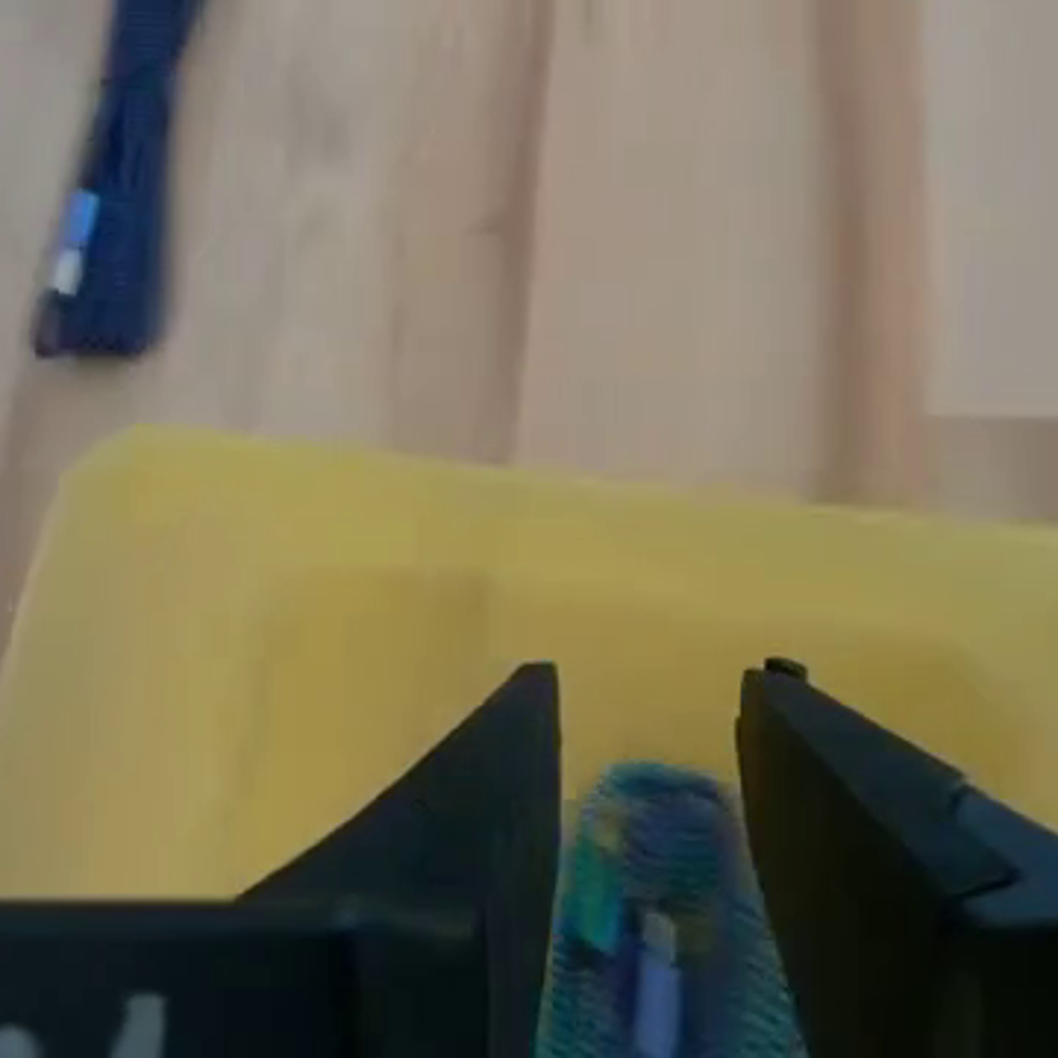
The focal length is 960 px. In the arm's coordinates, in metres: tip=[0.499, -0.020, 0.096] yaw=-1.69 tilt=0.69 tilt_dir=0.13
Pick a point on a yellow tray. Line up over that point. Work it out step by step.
Yellow tray: at (292, 598)
Where the gripper would land: (703, 755)
Offset right in the image ≈ -0.093 m
Offset up in the image ≈ 0.036 m
Image right, in the arm's axes = (cos(yaw), sin(yaw)) = (cos(-1.69), sin(-1.69)) = (-0.119, -0.993)
Image up, in the arm's axes = (-sin(yaw), cos(yaw)) = (0.993, -0.119)
Move = offset right × image right + offset up × image up = -0.093 × (-0.119, -0.993) + 0.036 × (0.993, -0.119) = (0.047, 0.088) m
New position = tip + move = (0.499, -0.020) + (0.047, 0.088) = (0.546, 0.068) m
Distance to move = √(0.047² + 0.088²) = 0.100 m
Lined up already (within 0.02 m)? 0.100 ≥ 0.02, so no
